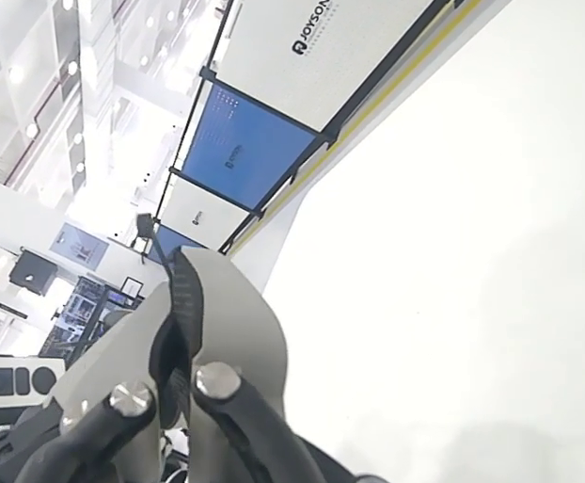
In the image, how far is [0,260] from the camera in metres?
6.56

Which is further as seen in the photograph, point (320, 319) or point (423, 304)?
point (320, 319)

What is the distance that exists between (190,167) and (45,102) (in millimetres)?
5136

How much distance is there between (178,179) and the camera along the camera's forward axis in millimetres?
3949

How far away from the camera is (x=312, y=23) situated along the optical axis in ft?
8.51

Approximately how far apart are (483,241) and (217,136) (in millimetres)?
3336

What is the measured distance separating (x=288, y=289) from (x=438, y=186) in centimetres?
25.6

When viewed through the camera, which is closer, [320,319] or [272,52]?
[320,319]

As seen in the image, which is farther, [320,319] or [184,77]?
[184,77]

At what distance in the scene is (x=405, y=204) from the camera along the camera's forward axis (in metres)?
0.42

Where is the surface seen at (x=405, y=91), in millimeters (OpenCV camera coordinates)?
(531, -734, 2453)

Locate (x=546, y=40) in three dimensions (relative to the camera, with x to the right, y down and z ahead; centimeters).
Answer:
(16.7, -13.6, 36.7)

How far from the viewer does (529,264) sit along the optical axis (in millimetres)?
264

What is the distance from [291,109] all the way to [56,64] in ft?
20.41

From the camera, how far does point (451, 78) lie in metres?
0.47

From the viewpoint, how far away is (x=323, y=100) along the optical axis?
299.7 centimetres

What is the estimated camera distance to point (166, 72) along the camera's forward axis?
7804mm

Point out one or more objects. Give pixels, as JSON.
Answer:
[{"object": "black strip", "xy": [146, 225]}]
